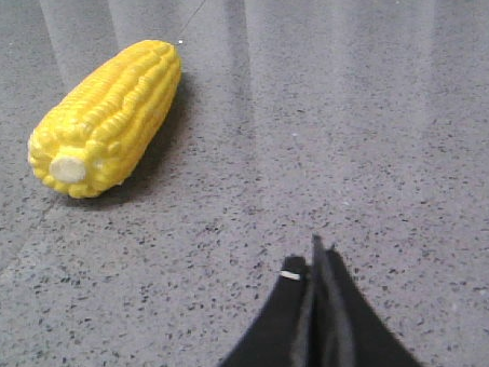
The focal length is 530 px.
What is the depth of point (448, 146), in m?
0.315
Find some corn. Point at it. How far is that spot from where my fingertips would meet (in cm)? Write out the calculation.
Where the fingertips would meet: at (318, 295), depth: about 11.7 cm
Corn: at (107, 117), depth: about 26.4 cm
Ahead = object depth - fingertip depth = 26.4 - 11.7 = 14.7 cm
Right of the fingertips: about -10.1 cm
Down from the fingertips: about -4.8 cm
Total distance = sqrt(ahead^2 + right^2 + down^2) = sqrt(14.7^2 + (-10.1)^2 + (-4.8)^2) = 18.5 cm
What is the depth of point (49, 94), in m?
0.402
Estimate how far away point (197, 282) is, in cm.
22.1
